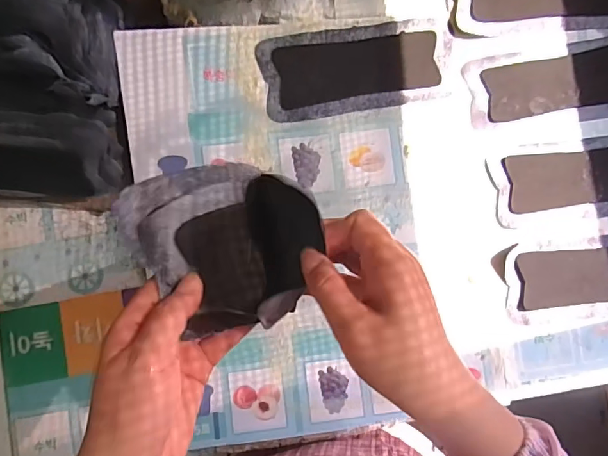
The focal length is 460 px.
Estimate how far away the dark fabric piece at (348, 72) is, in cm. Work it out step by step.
Endpoints: (262, 77), (436, 48)
Physical size ≈ 20.9 cm
Size in the image = √((436 − 262)² + (77 − 48)²) = 176 px
Depth = focal length × physical size / size in the image = 460 × 20.9 / 176 = 54.6 cm
